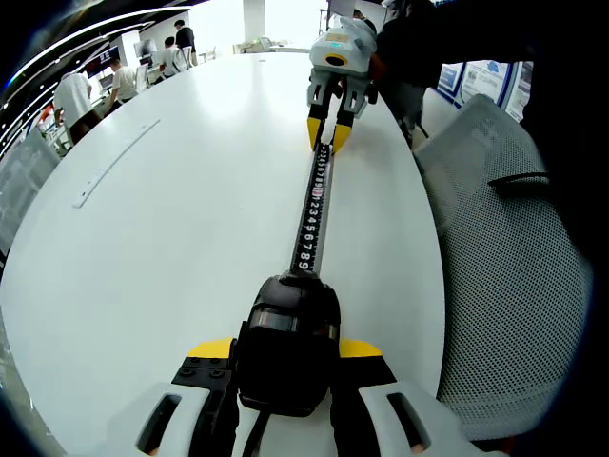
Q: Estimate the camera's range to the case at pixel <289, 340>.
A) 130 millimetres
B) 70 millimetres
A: B)
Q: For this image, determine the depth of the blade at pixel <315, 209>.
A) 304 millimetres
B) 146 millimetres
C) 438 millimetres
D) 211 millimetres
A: D)
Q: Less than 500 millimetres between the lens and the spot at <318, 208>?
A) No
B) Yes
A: B)
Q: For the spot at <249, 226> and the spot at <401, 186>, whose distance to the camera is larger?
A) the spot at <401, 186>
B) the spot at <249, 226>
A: A)
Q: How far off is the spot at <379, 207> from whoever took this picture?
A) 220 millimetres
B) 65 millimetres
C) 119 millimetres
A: A)
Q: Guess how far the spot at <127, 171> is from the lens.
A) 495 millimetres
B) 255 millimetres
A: B)
